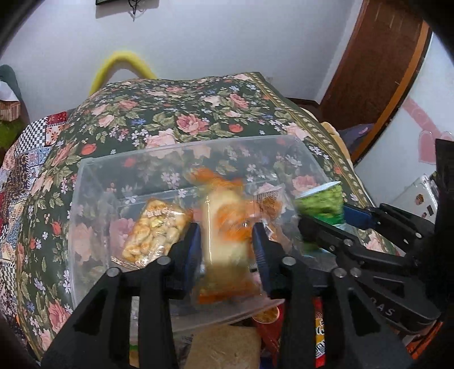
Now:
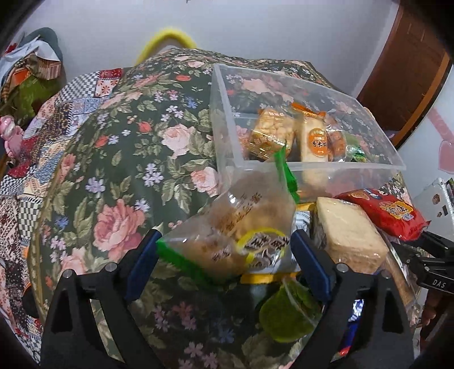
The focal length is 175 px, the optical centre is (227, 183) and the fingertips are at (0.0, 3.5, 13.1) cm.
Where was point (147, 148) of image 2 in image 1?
[61, 254]
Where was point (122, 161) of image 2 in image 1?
[47, 268]
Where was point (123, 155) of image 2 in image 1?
[46, 263]
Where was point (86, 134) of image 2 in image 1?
[24, 227]
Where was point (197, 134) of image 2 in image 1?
[94, 236]
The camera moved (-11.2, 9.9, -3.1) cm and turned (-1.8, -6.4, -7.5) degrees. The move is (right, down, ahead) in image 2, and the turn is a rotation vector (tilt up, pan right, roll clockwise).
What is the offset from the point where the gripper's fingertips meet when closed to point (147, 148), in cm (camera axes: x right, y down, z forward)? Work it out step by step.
Same point in image 1: (61, 254)
Lens distortion: too large to triangulate
Estimated depth ≈ 18.4 cm
Right of the camera ≈ -9.3 cm
Down from the camera ≈ -4.1 cm
From the fingertips = (right, down, depth) − fingertips = (-9.3, -4.1, 18.4) − (0.0, 3.5, 13.1) = (-9.3, -7.6, 5.3) cm
Between the fingers? no
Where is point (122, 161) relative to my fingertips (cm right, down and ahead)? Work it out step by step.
Same point in image 1: (47, 268)
Lens distortion: too large to triangulate
Estimated depth ≈ 16.7 cm
Right of the camera ≈ -11.7 cm
Down from the camera ≈ -2.5 cm
From the fingertips = (right, down, depth) − fingertips = (-11.7, -2.5, 16.7) − (0.0, 3.5, 13.1) = (-11.7, -6.0, 3.6) cm
Between the fingers? no
